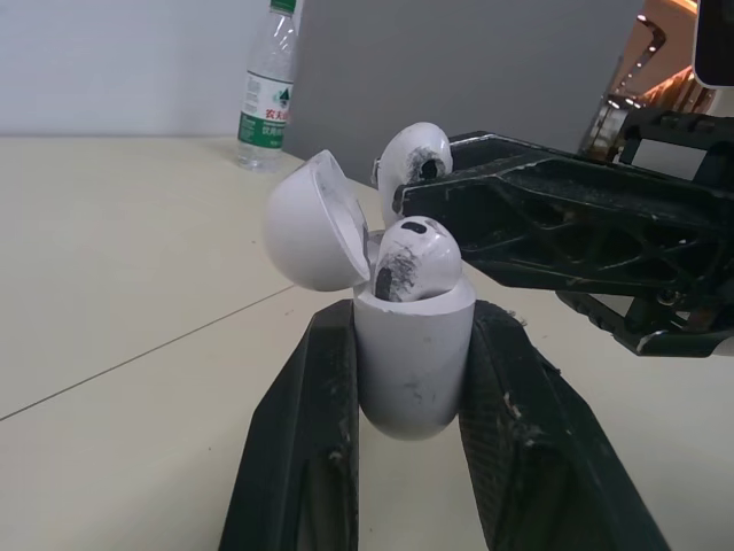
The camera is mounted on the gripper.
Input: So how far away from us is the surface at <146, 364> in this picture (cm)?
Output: 24.2 cm
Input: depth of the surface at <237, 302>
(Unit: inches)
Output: 12.5 in
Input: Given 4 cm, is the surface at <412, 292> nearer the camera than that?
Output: No
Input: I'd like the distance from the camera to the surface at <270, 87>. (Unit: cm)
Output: 57.3 cm
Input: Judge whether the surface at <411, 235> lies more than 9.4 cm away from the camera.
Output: No
